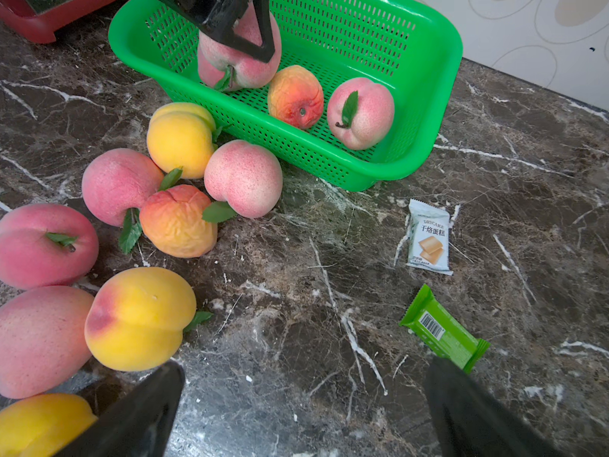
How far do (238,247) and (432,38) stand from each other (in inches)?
14.01

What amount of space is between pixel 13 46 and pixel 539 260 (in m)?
0.799

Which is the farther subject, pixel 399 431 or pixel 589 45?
pixel 589 45

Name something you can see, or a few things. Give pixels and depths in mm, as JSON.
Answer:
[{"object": "pink peach", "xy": [243, 67], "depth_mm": 286}, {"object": "white snack packet", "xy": [429, 237], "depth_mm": 309}]

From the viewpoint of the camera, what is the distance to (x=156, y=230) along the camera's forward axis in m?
0.245

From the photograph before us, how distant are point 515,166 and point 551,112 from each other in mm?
142

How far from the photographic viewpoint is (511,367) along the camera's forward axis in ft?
0.914

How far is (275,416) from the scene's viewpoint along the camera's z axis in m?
0.249

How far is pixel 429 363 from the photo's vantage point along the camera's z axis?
0.274 m

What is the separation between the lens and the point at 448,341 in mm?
267

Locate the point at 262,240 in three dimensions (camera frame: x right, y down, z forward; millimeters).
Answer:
(-51, 13, 309)

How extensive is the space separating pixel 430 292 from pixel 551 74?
469mm

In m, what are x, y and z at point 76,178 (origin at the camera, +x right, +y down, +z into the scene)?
(-0.284, -0.058, 0.320)

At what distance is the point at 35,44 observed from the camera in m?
0.391

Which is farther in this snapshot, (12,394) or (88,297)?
(88,297)

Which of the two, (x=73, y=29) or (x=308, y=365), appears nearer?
(x=308, y=365)

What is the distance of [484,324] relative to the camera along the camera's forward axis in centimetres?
29.2

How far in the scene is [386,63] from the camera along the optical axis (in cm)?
38.8
